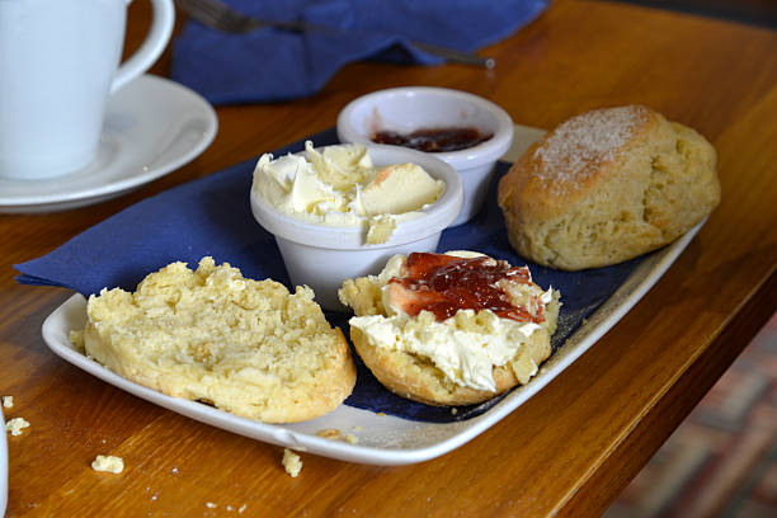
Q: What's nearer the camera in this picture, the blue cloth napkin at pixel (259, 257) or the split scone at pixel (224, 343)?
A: split scone
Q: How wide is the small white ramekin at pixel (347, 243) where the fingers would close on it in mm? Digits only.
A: 66
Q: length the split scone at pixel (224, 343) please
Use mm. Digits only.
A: 85
